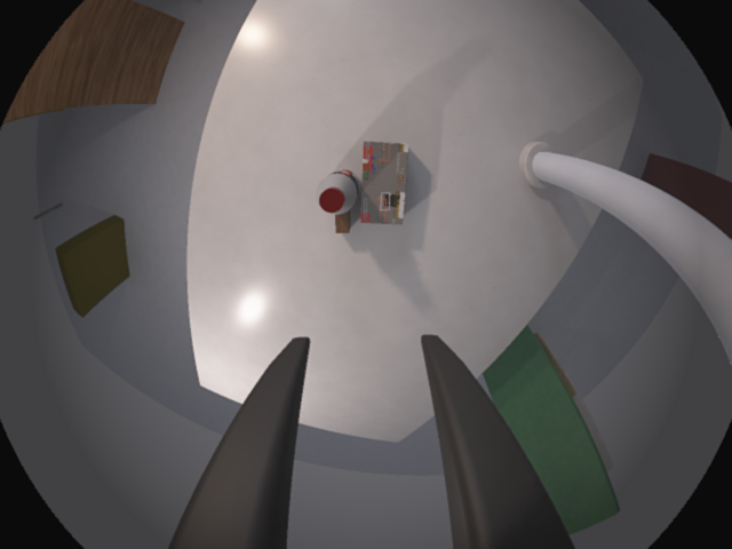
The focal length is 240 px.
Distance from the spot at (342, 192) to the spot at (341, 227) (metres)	0.12
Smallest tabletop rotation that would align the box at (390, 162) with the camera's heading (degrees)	0
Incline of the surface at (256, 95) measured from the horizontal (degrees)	0
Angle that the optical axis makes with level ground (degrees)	61
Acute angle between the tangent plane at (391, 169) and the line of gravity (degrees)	90
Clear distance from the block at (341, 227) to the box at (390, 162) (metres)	0.02
